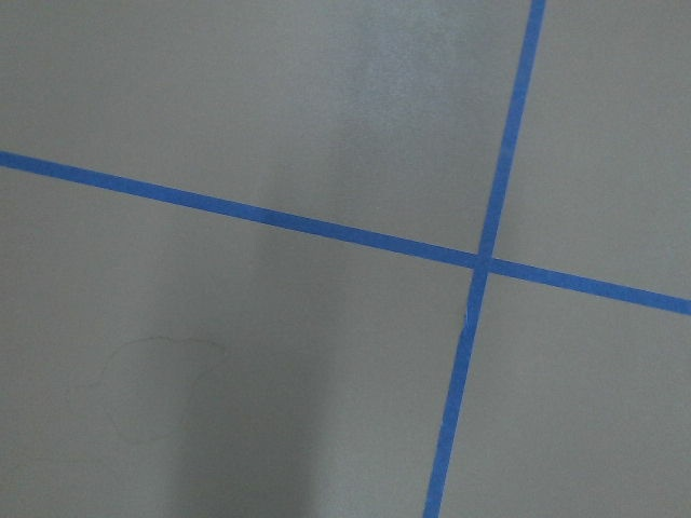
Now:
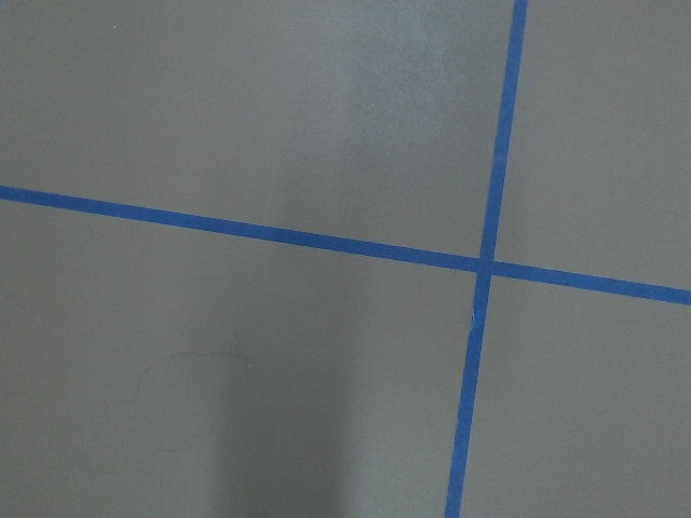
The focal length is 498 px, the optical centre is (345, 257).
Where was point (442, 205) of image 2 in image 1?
[442, 196]
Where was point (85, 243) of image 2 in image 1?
[58, 210]
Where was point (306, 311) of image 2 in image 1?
[291, 298]
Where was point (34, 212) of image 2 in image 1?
[4, 172]
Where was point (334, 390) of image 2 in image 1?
[315, 383]
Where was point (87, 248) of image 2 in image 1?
[60, 216]
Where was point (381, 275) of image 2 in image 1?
[373, 266]
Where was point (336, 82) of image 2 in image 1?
[339, 57]
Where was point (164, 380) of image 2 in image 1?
[135, 362]
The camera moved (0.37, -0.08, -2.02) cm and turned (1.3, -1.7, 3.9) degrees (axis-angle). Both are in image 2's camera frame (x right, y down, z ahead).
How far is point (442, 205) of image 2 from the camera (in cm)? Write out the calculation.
Same point in image 1: (442, 196)
Lens distortion: small
Corrected for the turn = (442, 196) rotated by (-1.3, 1.7, -3.9) degrees = (453, 200)
Parallax in x = 453 − 442 = 11 px
Pixels from centre = 453 − 345 = 108 px
Depth = (focal length × move right − pixels from centre × move ahead) ÷ parallax = (498 × 0.37 − 108 × (-2.02)) ÷ 11 = (184.26 − (-218.16)) ÷ 11 = 402.42 ÷ 11 = 36.6 cm
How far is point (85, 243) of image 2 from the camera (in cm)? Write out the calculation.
Same point in image 1: (58, 210)
Lens distortion: small
Corrected for the turn = (58, 210) rotated by (-1.3, 1.7, -3.9) degrees = (76, 241)
Parallax in x = 76 − 85 = -9 px, too small to triangulate
Depth ≈ 36.9 cm
